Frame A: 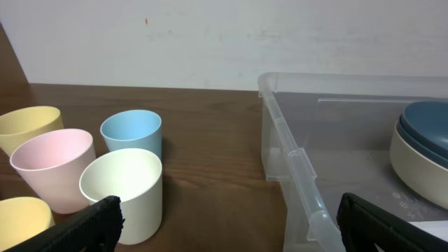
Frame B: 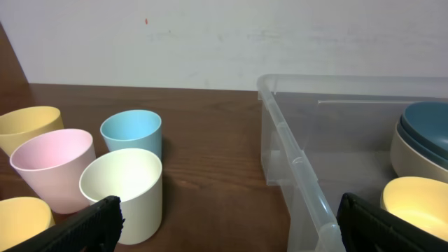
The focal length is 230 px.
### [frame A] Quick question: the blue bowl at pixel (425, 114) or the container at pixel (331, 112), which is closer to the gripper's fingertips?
The container

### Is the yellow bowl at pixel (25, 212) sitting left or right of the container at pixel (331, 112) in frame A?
Left

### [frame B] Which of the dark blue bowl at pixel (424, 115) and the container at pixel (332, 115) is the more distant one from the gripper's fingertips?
The dark blue bowl

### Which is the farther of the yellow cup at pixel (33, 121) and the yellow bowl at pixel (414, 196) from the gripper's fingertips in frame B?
The yellow cup

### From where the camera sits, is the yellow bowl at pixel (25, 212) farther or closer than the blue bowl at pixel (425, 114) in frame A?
Closer

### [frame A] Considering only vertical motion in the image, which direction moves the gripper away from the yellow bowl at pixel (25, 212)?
Up

